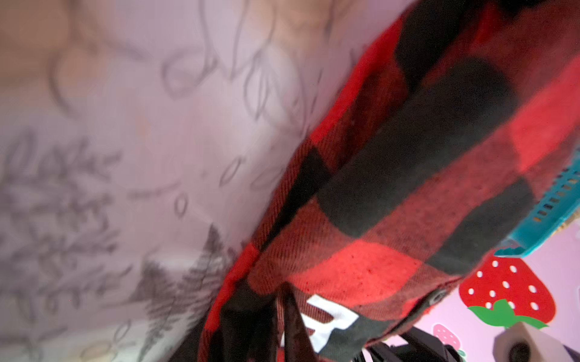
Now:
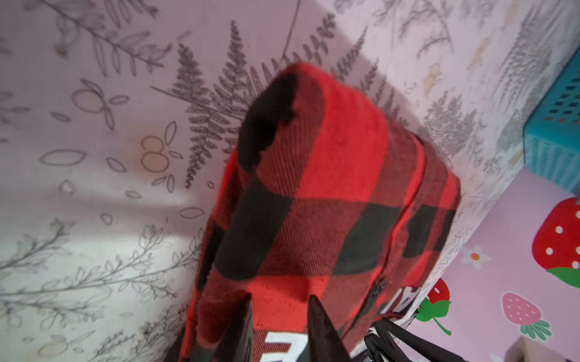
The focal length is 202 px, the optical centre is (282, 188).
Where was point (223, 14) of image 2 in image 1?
[203, 222]
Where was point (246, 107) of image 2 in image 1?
[219, 279]
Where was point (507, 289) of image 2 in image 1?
[438, 321]
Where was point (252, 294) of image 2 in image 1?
moved
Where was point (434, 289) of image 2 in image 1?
hidden
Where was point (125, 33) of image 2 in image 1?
[70, 280]
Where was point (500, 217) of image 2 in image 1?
hidden
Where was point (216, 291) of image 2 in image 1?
moved
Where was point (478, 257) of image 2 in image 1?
hidden
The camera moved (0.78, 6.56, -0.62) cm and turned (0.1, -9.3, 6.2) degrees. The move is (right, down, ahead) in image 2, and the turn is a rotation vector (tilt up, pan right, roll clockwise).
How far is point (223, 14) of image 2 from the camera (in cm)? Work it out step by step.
Match in image 1: (203, 222)
Lens distortion: small, but non-square pixels can throw off triangulation
Depth by eye: about 6.7 cm
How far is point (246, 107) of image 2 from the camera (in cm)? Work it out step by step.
Match in image 1: (219, 279)
Lens distortion: small, but non-square pixels can throw off triangulation
Depth by eye: about 8.5 cm
